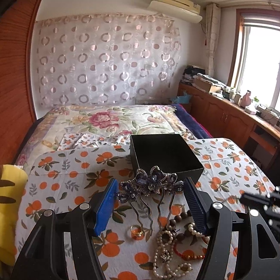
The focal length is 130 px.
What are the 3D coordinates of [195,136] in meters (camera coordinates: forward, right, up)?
(0.999, 0.443, 0.030)

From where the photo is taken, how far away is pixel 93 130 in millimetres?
949

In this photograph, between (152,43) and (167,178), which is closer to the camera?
(167,178)

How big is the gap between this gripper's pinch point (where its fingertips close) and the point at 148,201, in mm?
124

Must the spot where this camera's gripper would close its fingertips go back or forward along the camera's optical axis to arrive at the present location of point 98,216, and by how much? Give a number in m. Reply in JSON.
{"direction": "back", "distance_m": 0.060}

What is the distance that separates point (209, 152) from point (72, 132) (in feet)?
2.896

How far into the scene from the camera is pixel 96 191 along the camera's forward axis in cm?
23.7

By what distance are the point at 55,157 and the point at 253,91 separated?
2144mm

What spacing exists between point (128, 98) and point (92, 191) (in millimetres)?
1984

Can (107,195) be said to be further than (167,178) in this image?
No

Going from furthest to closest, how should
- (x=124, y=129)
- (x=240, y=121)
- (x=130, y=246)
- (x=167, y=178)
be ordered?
1. (x=240, y=121)
2. (x=124, y=129)
3. (x=130, y=246)
4. (x=167, y=178)

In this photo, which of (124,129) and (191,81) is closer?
(124,129)

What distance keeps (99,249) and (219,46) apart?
251.6 centimetres

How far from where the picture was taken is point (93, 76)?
170.9 cm

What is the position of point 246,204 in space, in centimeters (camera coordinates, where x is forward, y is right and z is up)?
(13.5, 16.0, -9.7)

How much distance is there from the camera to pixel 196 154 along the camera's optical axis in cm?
35.5

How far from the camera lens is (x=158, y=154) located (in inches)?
12.94

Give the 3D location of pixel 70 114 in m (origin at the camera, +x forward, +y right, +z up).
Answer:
(1.096, -0.651, 0.239)

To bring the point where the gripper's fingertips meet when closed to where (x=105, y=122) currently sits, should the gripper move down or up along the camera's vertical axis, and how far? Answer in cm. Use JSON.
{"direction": "up", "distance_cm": 18.1}

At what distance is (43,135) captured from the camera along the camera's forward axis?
0.730 m

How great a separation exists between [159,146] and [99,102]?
1874 mm

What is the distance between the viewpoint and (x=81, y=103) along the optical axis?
1.869 m

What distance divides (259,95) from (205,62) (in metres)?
1.042

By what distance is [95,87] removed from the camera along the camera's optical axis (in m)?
1.817

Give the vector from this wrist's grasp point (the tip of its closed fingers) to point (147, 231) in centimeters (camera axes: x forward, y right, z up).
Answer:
(4.8, -0.2, -10.7)

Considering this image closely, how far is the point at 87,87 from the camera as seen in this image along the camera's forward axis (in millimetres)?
1771

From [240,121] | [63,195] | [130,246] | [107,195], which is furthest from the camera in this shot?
[240,121]
